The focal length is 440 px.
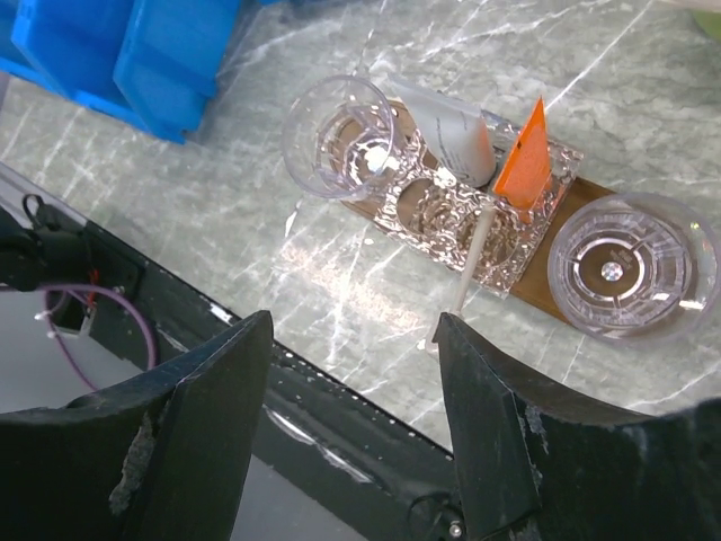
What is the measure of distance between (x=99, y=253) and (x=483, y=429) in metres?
0.570

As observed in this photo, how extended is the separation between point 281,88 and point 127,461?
446 mm

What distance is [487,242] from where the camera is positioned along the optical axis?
27.6 centimetres

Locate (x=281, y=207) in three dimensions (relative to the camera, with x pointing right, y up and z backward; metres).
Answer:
(-0.089, 0.061, -0.450)

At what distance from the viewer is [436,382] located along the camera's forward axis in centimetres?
39.2

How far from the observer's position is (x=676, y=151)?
0.326 m

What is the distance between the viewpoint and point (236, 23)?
47.1 centimetres

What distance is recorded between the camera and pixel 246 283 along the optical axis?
18.36 inches

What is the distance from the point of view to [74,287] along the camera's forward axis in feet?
1.709

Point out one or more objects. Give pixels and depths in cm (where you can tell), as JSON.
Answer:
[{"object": "clear cup", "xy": [339, 135]}, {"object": "white brush handle", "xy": [473, 254], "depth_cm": 27.2}, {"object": "wooden tray", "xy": [540, 291], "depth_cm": 33.6}]

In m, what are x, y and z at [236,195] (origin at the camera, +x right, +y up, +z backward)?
(-0.142, 0.077, -0.471)

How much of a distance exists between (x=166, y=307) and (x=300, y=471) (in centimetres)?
23.7

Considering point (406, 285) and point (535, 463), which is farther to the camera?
point (406, 285)

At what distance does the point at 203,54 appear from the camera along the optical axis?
44.9 cm

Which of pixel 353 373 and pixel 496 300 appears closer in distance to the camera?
pixel 496 300

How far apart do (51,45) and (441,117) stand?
1.475 feet

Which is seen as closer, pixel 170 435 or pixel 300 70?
pixel 170 435

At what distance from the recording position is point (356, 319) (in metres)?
0.420
